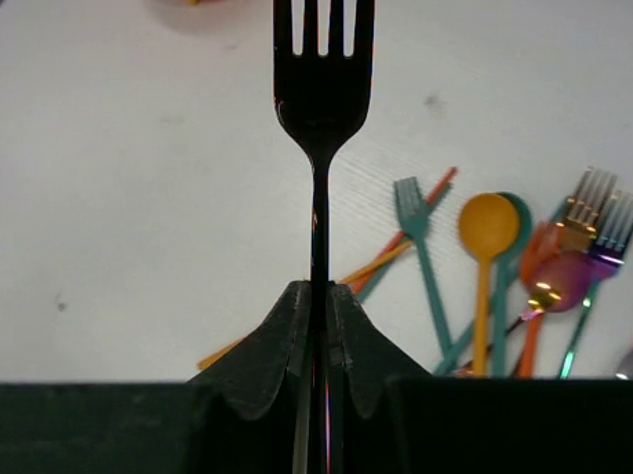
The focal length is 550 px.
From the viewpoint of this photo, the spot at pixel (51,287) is 47.4 cm away.
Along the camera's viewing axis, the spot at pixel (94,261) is 47.0 cm out.
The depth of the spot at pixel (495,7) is 43.6 cm.
